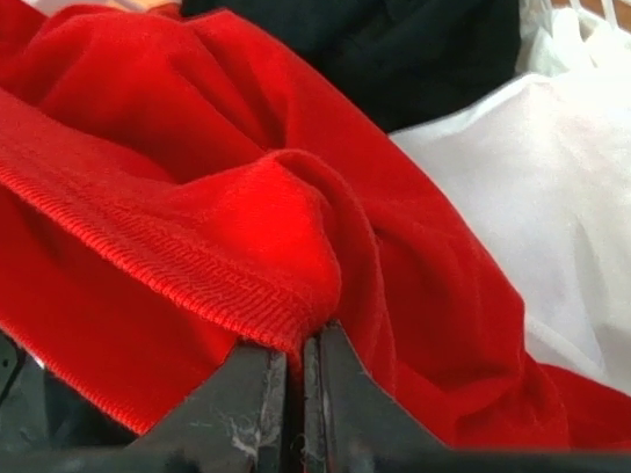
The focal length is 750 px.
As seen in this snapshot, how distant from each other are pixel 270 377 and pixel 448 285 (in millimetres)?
157

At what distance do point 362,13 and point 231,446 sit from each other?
0.275m

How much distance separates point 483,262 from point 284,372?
0.563 feet

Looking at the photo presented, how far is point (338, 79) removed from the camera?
32.2cm

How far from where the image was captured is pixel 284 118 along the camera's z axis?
0.901ft

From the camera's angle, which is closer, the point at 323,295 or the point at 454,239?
the point at 323,295

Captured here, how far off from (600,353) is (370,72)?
15.7 cm

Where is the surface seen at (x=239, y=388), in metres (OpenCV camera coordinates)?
(-0.010, 0.020, 0.098)

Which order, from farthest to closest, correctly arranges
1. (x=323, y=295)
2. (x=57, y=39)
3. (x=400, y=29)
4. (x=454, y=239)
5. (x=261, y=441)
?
1. (x=400, y=29)
2. (x=57, y=39)
3. (x=454, y=239)
4. (x=323, y=295)
5. (x=261, y=441)

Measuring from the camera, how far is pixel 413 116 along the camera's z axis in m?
0.339

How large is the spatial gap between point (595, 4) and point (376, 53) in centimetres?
10.3

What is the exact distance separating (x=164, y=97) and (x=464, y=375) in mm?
142

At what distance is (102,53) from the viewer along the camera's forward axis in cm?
28.1

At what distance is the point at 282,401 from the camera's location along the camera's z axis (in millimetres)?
95

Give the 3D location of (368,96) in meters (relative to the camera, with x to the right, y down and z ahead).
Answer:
(0.023, -0.061, 0.326)

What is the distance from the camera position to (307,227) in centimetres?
13.9

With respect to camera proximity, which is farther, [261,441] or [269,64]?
[269,64]

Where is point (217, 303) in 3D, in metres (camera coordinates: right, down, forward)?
(-0.016, 0.011, 0.123)

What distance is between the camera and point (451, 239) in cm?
26.3

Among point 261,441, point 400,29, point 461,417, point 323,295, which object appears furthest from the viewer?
point 400,29

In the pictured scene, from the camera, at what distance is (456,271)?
0.831ft

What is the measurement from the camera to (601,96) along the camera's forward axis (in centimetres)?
29.9

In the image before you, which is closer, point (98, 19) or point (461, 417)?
point (461, 417)
